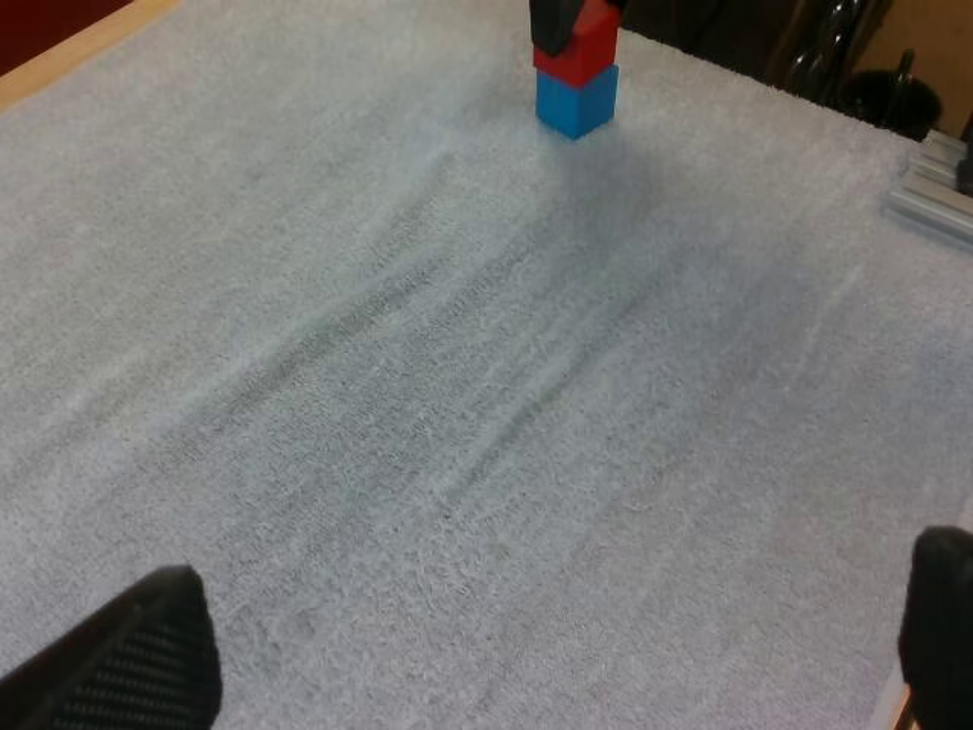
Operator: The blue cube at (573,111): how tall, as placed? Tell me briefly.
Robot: It's 3.5 cm tall.
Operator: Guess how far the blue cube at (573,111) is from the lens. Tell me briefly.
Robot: The blue cube at (573,111) sits about 61.9 cm away.
